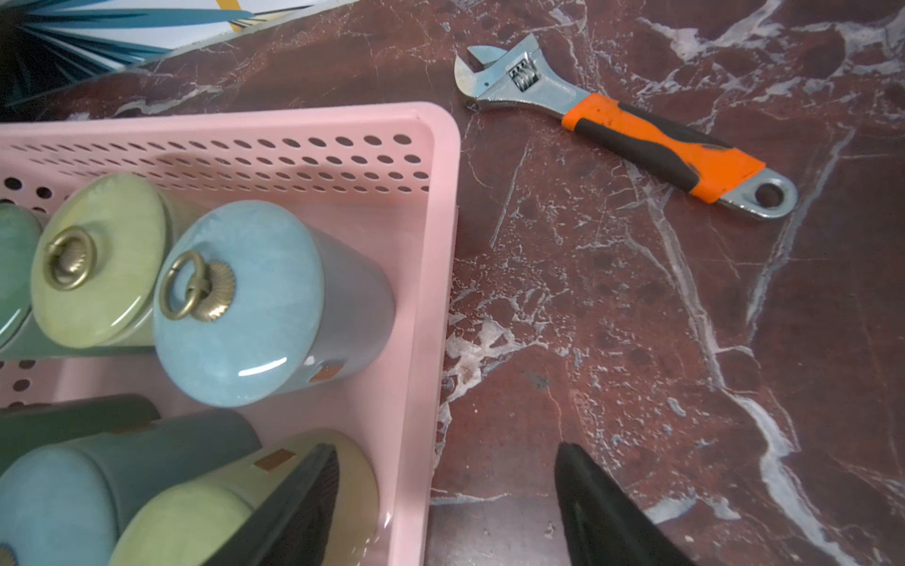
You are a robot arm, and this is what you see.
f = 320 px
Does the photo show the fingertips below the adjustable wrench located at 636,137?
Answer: Yes.
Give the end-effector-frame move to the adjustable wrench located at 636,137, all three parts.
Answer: Right by 4.2 inches, then up by 2.9 inches, then forward by 5.2 inches.
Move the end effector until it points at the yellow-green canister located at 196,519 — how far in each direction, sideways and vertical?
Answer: Left by 3.4 inches, then down by 1.3 inches.
